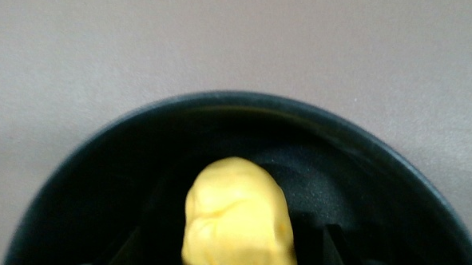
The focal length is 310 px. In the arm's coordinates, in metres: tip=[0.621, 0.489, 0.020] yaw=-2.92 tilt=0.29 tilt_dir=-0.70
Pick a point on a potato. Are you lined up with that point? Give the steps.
Potato: at (235, 222)
Going straight down, the gripper lands at: (233, 231)
Error right in the image ≈ 0.009 m
Error up in the image ≈ 0.012 m
Image right, in the arm's axes = (cos(yaw), sin(yaw)) = (cos(-2.92), sin(-2.92)) = (-0.976, -0.220)
Image up, in the arm's axes = (-sin(yaw), cos(yaw)) = (0.220, -0.976)
Move = error right × image right + error up × image up = 0.009 × (-0.976, -0.220) + 0.012 × (0.220, -0.976) = (-0.006, -0.014) m
New position = tip + move = (0.621, 0.489) + (-0.006, -0.014) = (0.615, 0.475) m
Distance to move = √((-0.006)² + (-0.014)²) = 0.015 m
Lined up (within 0.02 m)? 0.015 < 0.02, so yes
